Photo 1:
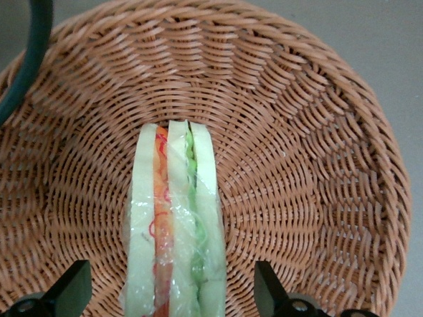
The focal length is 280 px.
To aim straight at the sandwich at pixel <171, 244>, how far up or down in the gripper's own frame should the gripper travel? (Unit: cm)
Up by 2 cm.
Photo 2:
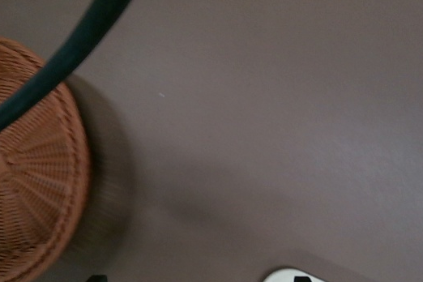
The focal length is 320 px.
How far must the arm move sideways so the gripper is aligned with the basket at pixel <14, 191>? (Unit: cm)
Left by 25 cm.
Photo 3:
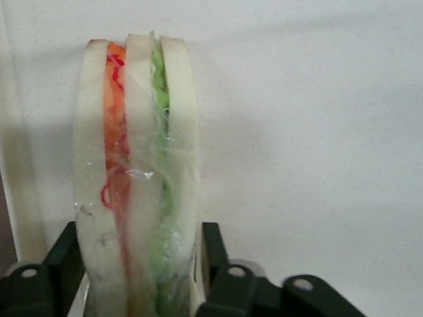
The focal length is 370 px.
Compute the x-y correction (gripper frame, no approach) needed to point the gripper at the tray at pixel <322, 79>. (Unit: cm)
Right by 9 cm, up by 7 cm.
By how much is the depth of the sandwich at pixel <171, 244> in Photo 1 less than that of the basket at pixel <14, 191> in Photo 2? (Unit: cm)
25 cm.
